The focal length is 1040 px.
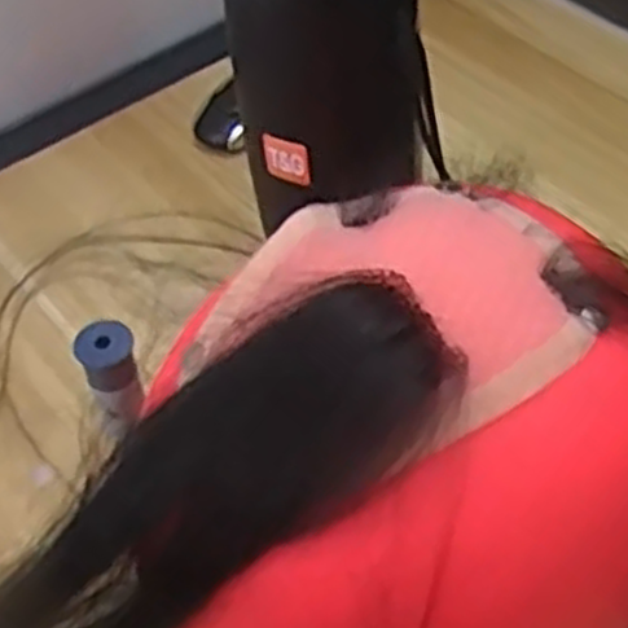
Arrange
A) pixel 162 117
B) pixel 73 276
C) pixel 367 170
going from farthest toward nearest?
pixel 162 117, pixel 73 276, pixel 367 170

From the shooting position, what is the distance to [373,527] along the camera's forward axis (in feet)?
0.912

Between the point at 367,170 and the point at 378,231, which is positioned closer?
the point at 378,231

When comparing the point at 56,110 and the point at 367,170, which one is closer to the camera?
the point at 367,170

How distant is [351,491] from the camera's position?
28.1 centimetres

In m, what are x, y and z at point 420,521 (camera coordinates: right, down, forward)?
(0.028, 0.055, 0.278)

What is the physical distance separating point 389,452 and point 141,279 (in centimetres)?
23.5

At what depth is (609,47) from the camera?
1.909 ft

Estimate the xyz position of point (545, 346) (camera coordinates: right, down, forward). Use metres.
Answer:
(0.066, 0.009, 0.293)

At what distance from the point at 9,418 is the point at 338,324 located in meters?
0.199

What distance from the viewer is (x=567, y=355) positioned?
29.5 cm

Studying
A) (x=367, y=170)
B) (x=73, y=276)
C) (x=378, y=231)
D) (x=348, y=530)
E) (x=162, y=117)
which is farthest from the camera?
(x=162, y=117)

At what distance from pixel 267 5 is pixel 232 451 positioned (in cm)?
15.8

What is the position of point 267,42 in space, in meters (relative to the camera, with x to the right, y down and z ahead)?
(-0.017, -0.097, 0.364)

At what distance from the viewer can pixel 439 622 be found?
28.8 cm

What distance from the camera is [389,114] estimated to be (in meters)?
0.371

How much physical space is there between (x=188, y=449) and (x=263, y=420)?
0.025 metres

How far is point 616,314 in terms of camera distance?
0.305 meters

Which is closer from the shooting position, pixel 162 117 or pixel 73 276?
pixel 73 276

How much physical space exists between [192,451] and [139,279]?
0.657ft

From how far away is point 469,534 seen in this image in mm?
282

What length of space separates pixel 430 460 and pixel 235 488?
0.185 ft

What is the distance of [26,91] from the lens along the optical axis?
53.0 cm
